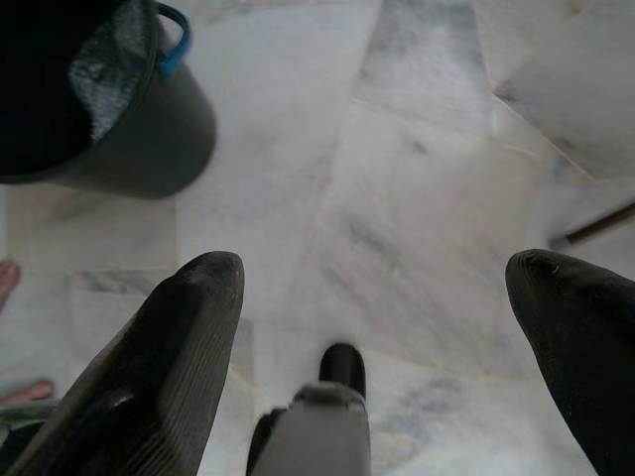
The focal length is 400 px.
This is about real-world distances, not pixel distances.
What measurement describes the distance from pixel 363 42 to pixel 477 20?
19.0 centimetres

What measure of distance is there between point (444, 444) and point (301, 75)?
62.9 cm

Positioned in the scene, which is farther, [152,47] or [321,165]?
[321,165]

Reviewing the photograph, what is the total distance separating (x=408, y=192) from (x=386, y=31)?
0.913ft

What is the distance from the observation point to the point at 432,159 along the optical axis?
0.642 m

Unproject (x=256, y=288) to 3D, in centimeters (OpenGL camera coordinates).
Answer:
(-9.9, -8.7, -65.0)

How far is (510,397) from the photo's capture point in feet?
1.960

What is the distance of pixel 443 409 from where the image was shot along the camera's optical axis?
603mm

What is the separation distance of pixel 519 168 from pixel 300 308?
1.355 feet

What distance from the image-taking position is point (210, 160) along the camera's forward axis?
0.677m

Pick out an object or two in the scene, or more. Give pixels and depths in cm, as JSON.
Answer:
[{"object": "bin", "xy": [108, 99], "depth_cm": 61.2}]

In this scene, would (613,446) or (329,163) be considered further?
(329,163)

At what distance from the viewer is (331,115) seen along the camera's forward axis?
66.4 centimetres

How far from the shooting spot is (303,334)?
2.084 ft

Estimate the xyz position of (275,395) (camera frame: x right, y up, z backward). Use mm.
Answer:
(-66, -254, -630)

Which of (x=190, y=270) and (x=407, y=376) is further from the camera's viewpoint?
(x=407, y=376)

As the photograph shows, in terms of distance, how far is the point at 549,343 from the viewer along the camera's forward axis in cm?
8.3

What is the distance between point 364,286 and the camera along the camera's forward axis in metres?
0.633
